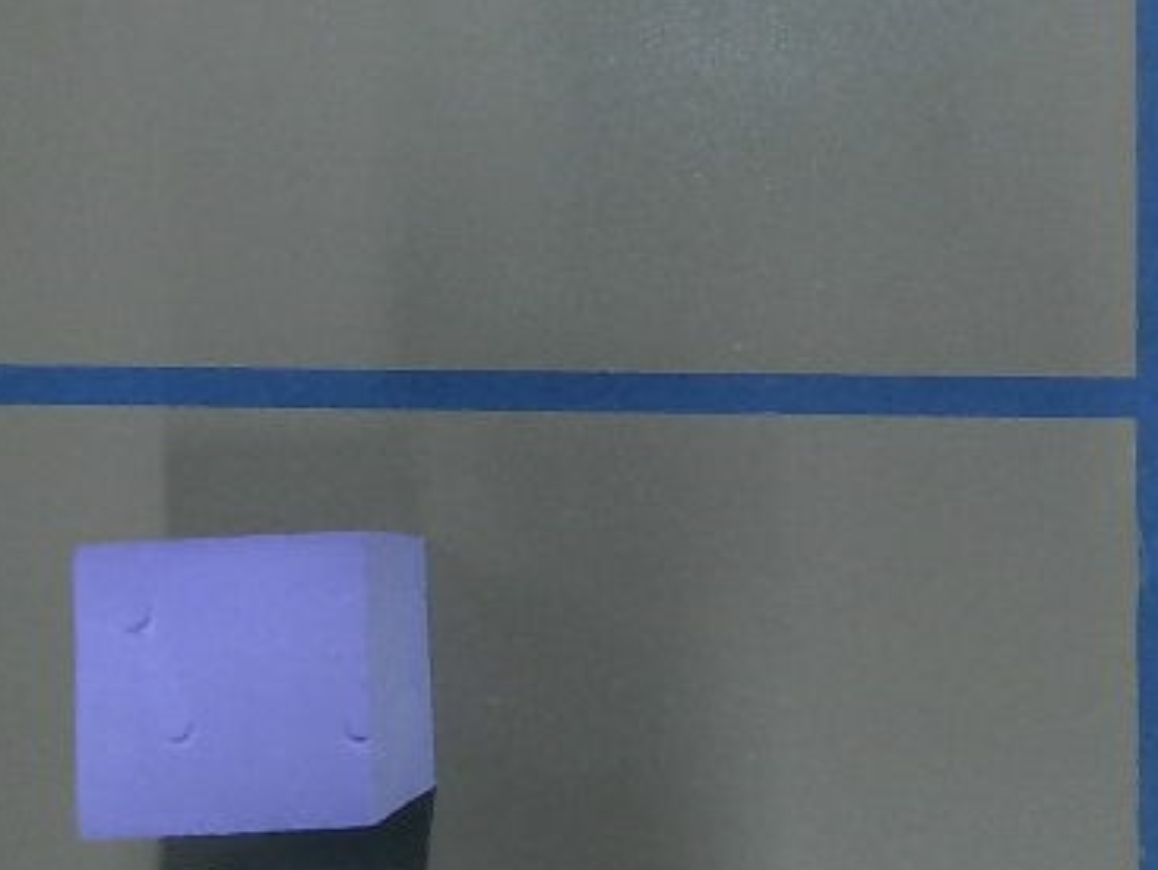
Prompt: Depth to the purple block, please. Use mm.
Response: 302 mm

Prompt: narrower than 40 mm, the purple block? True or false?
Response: False

